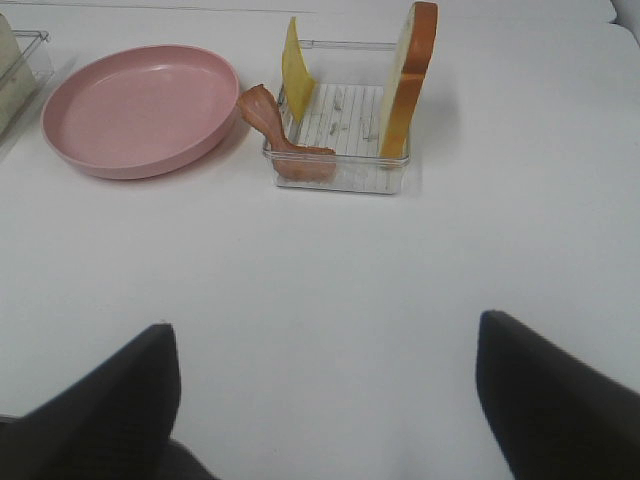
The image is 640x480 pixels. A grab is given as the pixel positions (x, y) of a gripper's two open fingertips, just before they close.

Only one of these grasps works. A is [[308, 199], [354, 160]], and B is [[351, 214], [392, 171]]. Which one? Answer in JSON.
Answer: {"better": "A", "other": "off_balance"}

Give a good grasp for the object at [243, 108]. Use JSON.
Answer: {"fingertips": [[270, 185], [315, 137]]}

